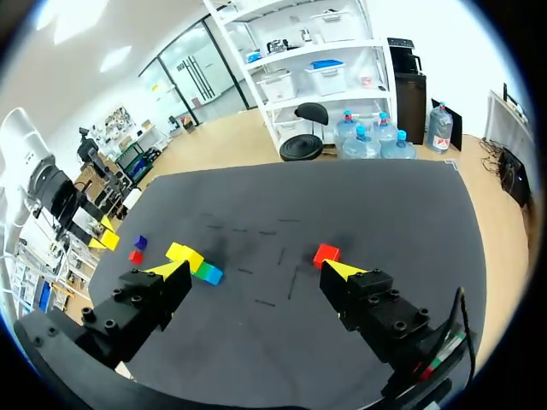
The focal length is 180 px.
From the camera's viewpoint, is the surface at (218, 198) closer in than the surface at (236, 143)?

yes

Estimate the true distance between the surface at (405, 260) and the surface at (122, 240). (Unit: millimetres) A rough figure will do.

about 861 millimetres

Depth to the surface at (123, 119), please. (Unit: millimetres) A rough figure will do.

about 3003 millimetres

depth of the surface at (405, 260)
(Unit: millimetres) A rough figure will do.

about 202 millimetres

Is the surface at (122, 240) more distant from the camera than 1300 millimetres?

no

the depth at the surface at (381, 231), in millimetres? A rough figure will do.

about 253 millimetres

